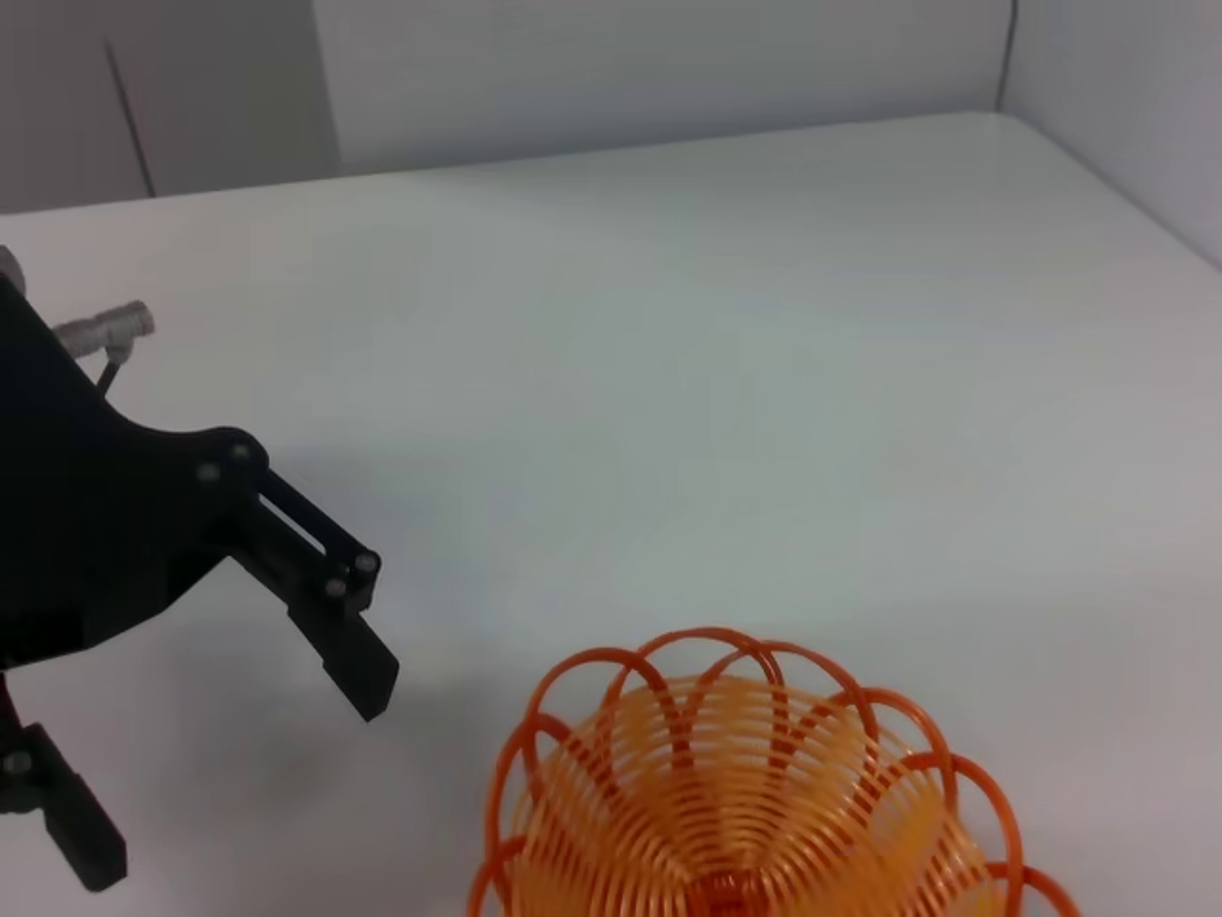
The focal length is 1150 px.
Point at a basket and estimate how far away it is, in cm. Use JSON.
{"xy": [764, 767], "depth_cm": 30.4}
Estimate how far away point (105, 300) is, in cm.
55.4
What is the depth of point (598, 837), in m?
0.290
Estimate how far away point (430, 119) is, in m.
0.674
